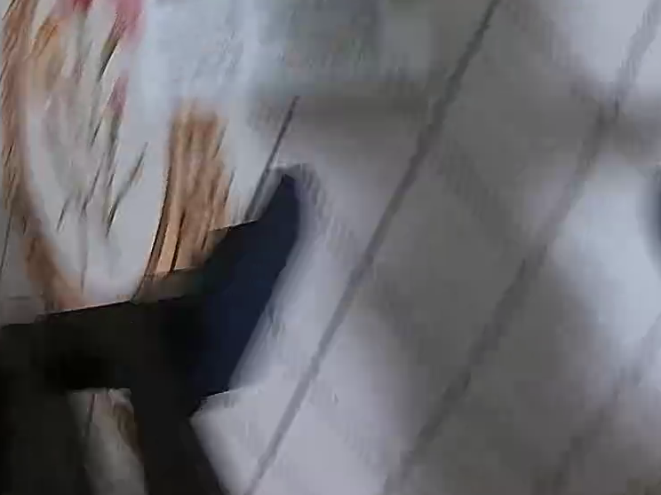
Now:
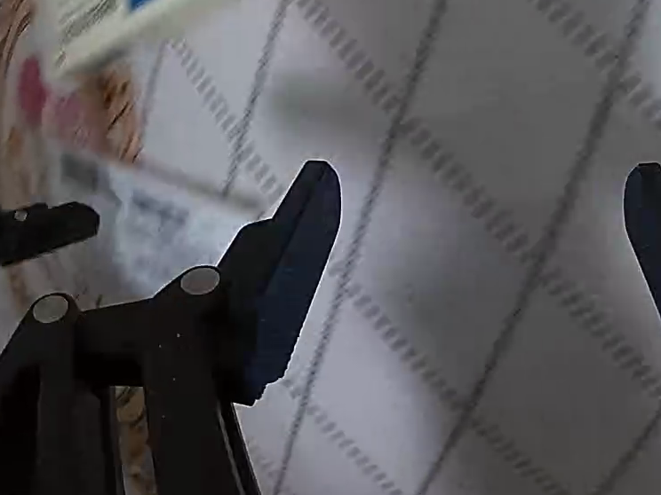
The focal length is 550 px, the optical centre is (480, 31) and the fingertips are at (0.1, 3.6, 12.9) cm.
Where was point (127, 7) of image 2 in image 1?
out of view
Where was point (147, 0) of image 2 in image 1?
out of view
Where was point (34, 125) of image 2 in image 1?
[79, 14]
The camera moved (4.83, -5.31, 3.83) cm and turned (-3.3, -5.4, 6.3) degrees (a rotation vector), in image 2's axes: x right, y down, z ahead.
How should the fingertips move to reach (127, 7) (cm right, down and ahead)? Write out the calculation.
Match in image 1: out of view, so can't triangulate
Depth: about 19.0 cm
Right of the camera: about -14.3 cm
Down from the camera: about -1.0 cm
Offset = (right, down, depth) - fingertips = (-14.3, -1.0, 19.0) - (0.1, 3.6, 12.9) = (-14.4, -4.6, 6.1) cm
Would closing now pinch that exact spot? no
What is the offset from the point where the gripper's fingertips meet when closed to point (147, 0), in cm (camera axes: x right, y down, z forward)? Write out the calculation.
Match in image 1: out of view, so can't triangulate
Depth: about 18.7 cm
Right of the camera: about -13.1 cm
Down from the camera: about -1.2 cm
Offset = (right, down, depth) - fingertips = (-13.1, -1.2, 18.7) - (0.1, 3.6, 12.9) = (-13.2, -4.8, 5.8) cm
Would closing now pinch that exact spot? no
